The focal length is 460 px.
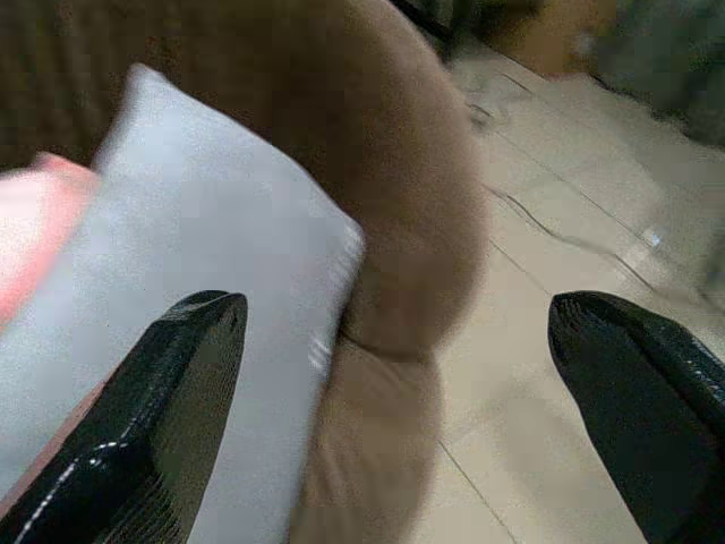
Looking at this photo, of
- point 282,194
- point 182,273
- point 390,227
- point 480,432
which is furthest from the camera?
point 480,432

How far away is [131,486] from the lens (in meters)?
0.06

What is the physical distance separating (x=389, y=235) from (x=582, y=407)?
1.172 ft

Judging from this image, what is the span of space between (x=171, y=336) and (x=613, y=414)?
0.256 feet

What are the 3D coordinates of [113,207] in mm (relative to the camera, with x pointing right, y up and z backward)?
(-172, 42, -319)

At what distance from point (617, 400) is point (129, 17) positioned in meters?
0.57

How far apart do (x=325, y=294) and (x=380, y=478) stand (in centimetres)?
18.8

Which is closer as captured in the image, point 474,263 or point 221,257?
point 221,257

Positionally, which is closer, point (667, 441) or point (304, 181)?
point (667, 441)

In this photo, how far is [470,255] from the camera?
0.44 metres

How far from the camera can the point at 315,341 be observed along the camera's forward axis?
1.251 ft

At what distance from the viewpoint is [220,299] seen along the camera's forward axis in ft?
0.30

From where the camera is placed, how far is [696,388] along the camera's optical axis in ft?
0.21

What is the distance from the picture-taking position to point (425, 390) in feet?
1.74

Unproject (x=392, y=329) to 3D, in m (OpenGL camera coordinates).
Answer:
(0.032, -0.064, -0.491)

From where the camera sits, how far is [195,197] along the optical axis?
33.9 cm

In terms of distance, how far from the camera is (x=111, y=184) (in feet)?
1.07

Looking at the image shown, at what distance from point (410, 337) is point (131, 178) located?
30.5cm

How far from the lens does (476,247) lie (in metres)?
0.44

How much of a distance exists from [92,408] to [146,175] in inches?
12.25

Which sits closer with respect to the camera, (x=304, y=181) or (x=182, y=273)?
(x=182, y=273)

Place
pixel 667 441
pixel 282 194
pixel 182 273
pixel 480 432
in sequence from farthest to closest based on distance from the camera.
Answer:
pixel 480 432, pixel 282 194, pixel 182 273, pixel 667 441

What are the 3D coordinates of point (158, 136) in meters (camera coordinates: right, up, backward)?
(-0.156, 0.101, -0.352)
